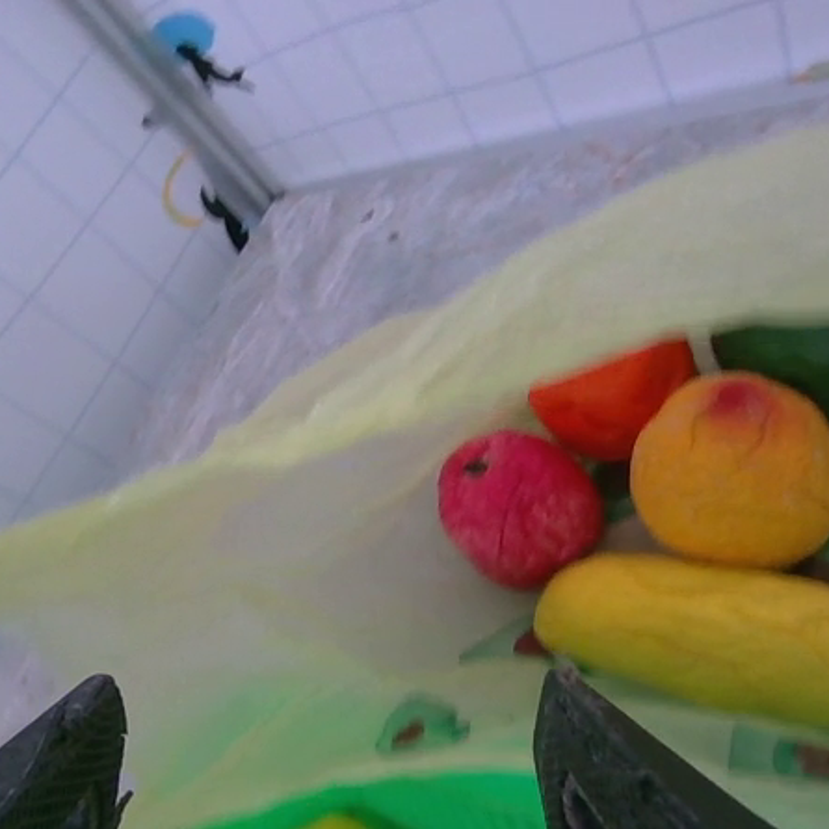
1. Starting a slow downward pan at the top of the picture, which would a viewer see before the other: the long yellow fruit at (759,642) or the rounder yellow fruit at (738,474)? Format: JSON
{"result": "the rounder yellow fruit"}
2. Is the rounder yellow fruit at (738,474) more or less of a hazard to an arm working on the right side of the view than to one on the left? Format: JSON
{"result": "more"}
